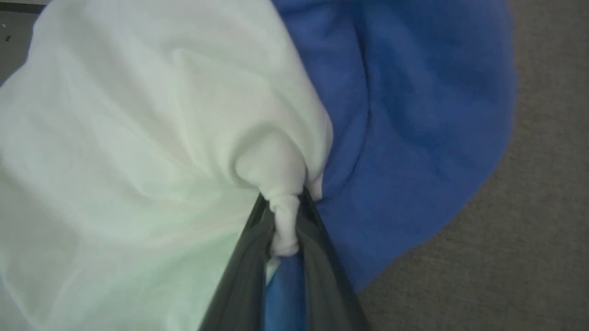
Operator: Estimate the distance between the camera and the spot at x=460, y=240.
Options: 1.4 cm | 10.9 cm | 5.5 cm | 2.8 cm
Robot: 10.9 cm
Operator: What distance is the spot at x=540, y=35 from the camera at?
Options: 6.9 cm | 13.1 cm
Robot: 13.1 cm
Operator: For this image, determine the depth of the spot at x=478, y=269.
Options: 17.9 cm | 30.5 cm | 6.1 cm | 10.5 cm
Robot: 10.5 cm
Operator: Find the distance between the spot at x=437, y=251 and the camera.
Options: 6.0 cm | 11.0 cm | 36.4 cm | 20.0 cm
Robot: 11.0 cm
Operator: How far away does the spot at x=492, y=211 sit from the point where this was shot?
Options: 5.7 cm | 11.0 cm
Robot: 11.0 cm
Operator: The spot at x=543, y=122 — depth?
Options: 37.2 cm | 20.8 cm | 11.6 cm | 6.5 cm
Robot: 11.6 cm
